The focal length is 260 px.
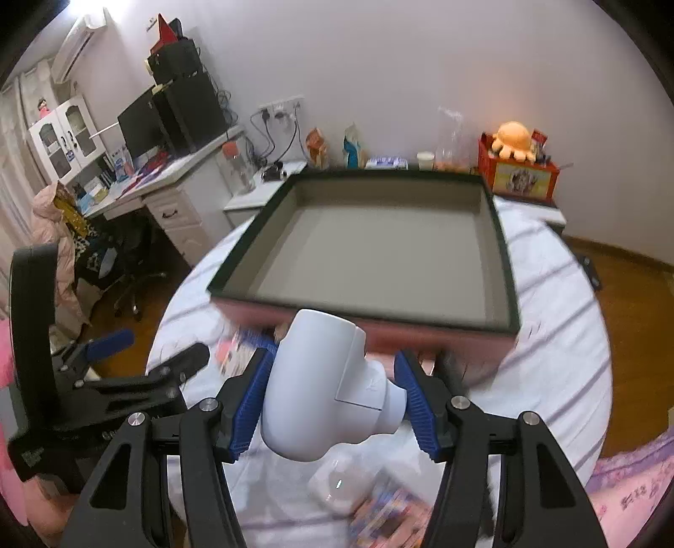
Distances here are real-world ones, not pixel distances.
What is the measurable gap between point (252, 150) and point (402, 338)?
1354 millimetres

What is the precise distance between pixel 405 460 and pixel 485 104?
3.940 ft

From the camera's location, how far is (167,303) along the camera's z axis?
4.744ft

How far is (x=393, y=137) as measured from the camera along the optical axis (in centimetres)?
99.3

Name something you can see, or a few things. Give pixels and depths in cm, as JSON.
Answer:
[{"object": "box", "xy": [501, 252], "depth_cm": 20.8}, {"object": "orange plush octopus", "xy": [516, 139], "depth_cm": 65.8}]

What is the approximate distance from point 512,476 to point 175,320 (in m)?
0.363

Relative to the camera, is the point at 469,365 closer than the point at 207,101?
Yes

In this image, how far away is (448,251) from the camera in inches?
10.87

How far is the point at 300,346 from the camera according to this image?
88mm

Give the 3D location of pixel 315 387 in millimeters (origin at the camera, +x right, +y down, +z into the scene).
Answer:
(-6, 33, 84)

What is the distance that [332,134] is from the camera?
1060 mm

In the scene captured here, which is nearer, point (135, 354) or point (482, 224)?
point (482, 224)

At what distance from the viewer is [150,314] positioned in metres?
1.411

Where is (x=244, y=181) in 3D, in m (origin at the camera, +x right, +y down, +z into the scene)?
(-0.399, -0.491, 1.077)

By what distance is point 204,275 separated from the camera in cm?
34.1

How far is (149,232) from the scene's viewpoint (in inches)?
56.11

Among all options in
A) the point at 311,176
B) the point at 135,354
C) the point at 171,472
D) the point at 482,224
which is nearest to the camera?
the point at 171,472

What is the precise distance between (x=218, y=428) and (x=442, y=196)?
356mm
